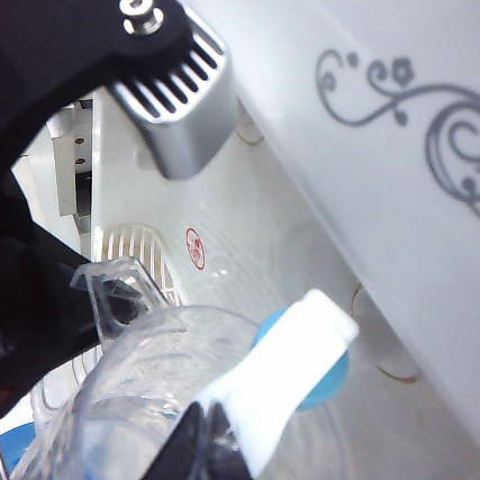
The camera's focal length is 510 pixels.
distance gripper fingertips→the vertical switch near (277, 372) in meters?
approx. 0.016 m
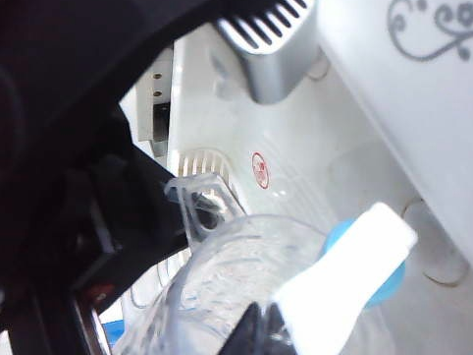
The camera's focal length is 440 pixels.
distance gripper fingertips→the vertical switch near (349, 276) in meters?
approx. 0.021 m
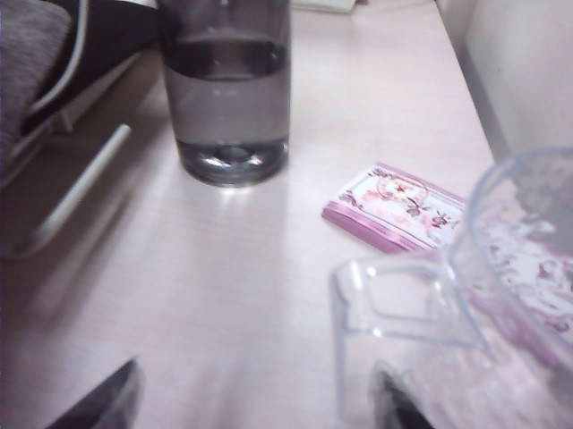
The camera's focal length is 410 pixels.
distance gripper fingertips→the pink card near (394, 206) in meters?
approx. 0.150 m
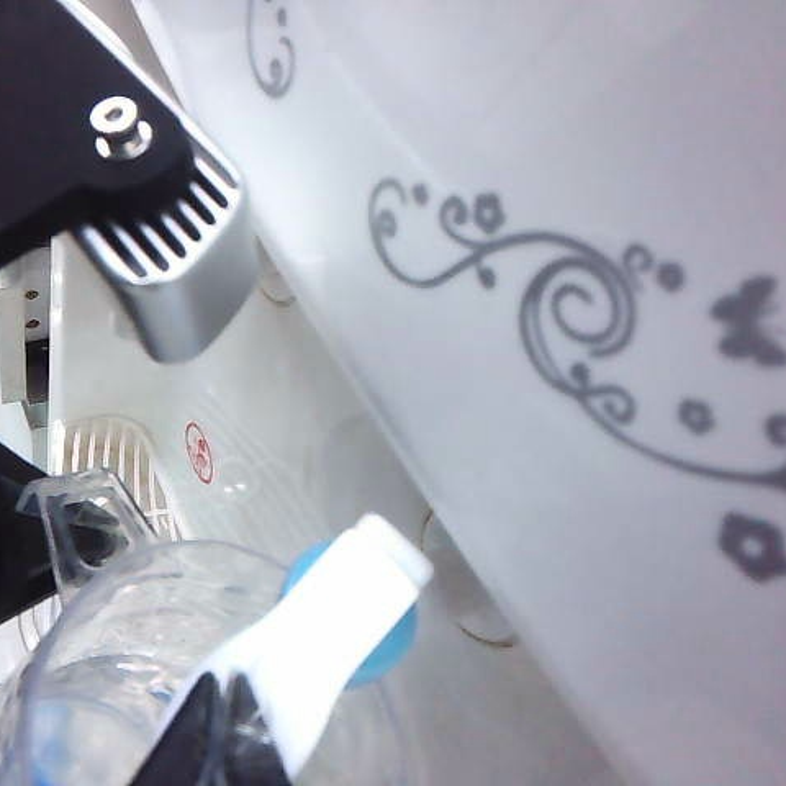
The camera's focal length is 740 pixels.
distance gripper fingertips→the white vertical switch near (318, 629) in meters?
approx. 0.016 m
